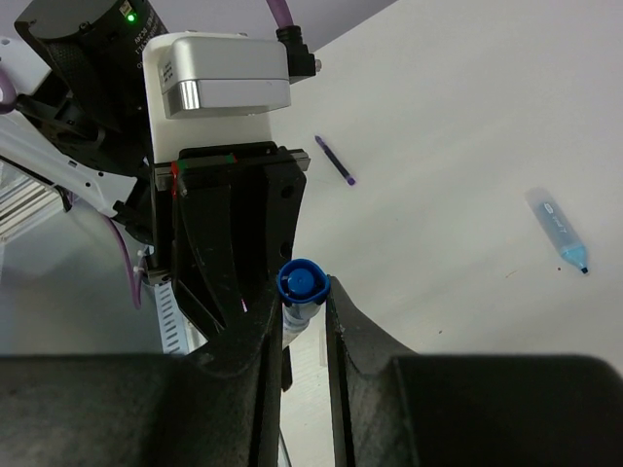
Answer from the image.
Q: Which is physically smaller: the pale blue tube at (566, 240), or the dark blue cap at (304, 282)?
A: The dark blue cap.
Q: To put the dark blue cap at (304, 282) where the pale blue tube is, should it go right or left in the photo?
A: Right.
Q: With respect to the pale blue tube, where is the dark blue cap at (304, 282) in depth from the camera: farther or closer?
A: Closer.
